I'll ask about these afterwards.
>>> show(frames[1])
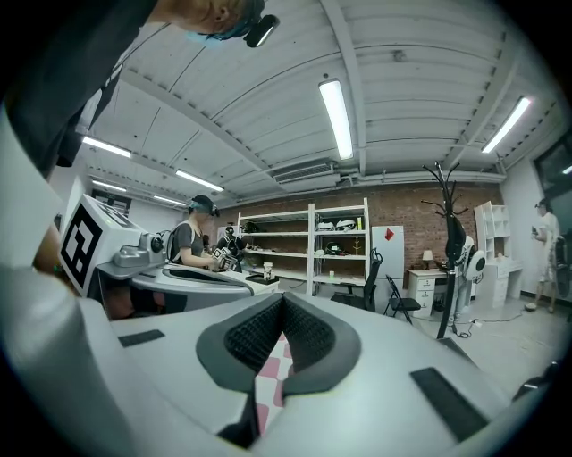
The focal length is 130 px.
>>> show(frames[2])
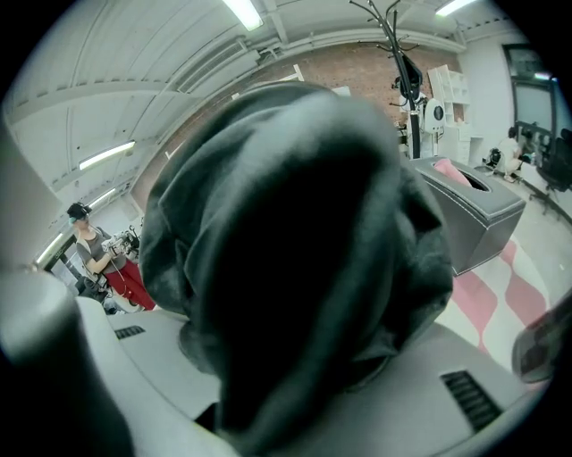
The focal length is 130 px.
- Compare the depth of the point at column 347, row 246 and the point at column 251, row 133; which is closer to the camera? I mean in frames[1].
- The point at column 251, row 133.
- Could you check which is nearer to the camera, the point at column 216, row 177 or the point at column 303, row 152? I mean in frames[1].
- The point at column 303, row 152.
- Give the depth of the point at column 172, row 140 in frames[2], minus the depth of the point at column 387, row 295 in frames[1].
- 0.83 m.
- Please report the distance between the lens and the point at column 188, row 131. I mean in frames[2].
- 2.41 m.
